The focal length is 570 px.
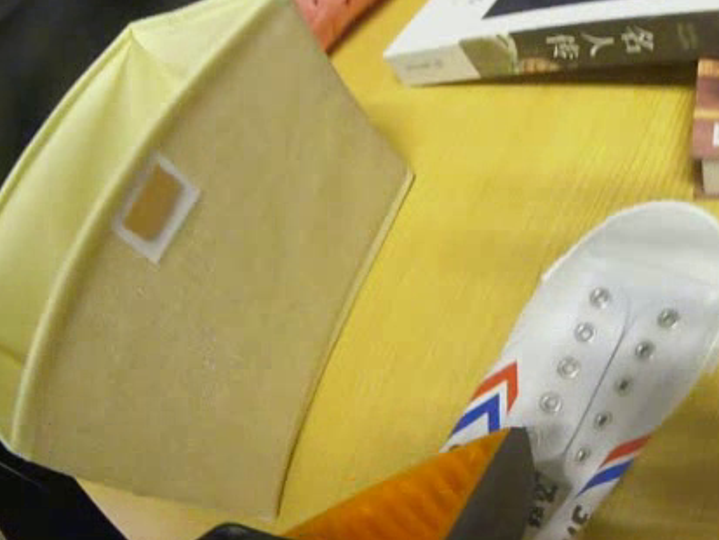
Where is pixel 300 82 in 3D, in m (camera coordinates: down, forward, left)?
(-0.105, 0.287, 0.038)

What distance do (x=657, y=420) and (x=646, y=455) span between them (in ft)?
0.175

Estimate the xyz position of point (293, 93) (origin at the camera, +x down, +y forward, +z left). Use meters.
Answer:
(-0.098, 0.285, 0.041)

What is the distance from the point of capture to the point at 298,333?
0.331 metres

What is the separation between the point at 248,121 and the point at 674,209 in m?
0.206

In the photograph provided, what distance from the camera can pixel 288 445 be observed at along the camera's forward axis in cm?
33.1

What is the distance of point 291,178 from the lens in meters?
0.302

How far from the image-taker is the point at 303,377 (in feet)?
1.111

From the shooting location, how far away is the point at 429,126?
41.3 cm

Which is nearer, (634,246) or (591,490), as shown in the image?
(591,490)

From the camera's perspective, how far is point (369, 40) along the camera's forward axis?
0.541 metres

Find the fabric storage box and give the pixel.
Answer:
(183, 260)

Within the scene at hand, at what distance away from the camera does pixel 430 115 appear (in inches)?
16.46

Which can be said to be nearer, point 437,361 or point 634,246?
point 634,246

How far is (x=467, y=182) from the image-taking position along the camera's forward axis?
362mm

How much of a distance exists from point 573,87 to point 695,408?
0.263 meters

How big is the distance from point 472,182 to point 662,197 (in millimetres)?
125

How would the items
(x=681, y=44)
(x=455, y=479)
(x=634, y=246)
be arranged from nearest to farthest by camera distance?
(x=455, y=479) < (x=634, y=246) < (x=681, y=44)
